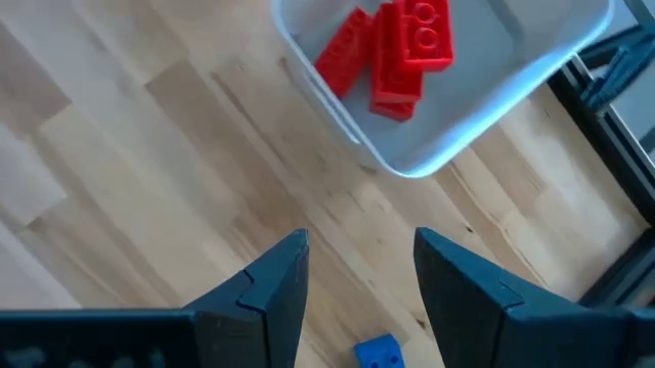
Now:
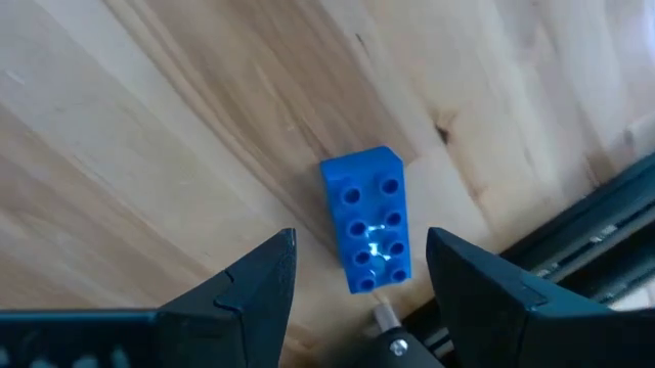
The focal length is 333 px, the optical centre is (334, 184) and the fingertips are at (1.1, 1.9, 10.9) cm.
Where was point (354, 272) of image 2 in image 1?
out of view
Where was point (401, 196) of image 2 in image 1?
[401, 364]
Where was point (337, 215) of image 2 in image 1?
out of view
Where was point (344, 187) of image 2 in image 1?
[370, 361]
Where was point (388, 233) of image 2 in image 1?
out of view
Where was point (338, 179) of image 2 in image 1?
[366, 356]
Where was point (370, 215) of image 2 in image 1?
out of view
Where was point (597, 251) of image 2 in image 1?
out of view
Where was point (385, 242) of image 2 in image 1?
out of view
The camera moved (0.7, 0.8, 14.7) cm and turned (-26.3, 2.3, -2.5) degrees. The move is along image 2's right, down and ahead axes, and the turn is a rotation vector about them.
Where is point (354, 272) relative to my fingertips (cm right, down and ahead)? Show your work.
In image 1: out of view, so can't triangulate
Depth by eye: about 15.0 cm
Right of the camera = (x - centre x) * depth / focal length = (354 - 334) * 15.0 / 333 = 0.9 cm
Down from the camera = (y - centre y) * depth / focal length = (272 - 184) * 15.0 / 333 = 4.0 cm
Offset = (right, down, depth) - fingertips = (0.9, 4.0, 15.0) - (1.1, 1.9, 10.9) = (-0.2, 2.1, 4.1) cm
Between the fingers? no
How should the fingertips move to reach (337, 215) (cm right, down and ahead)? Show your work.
In image 1: out of view, so can't triangulate
Depth by eye: about 13.7 cm
Right of the camera = (x - centre x) * depth / focal length = (337 - 334) * 13.7 / 333 = 0.1 cm
Down from the camera = (y - centre y) * depth / focal length = (215 - 184) * 13.7 / 333 = 1.3 cm
Offset = (right, down, depth) - fingertips = (0.1, 1.3, 13.7) - (1.1, 1.9, 10.9) = (-1.0, -0.6, 2.8) cm
Between the fingers? no
